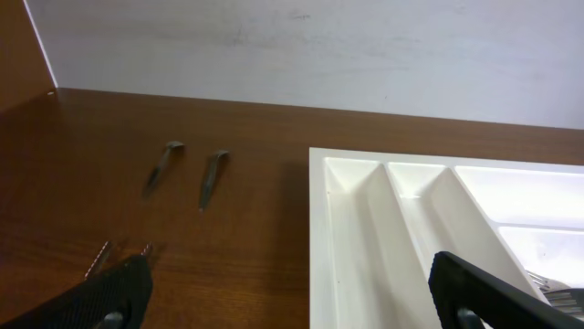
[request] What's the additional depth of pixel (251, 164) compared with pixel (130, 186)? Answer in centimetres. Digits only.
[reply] 5.8
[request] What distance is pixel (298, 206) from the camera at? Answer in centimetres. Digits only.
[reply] 35.9
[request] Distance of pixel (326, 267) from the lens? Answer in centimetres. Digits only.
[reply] 23.1
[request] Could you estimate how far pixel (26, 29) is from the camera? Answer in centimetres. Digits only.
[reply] 56.2
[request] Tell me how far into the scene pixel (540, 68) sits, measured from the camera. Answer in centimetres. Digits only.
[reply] 54.1
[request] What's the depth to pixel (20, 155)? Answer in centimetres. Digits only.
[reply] 41.8
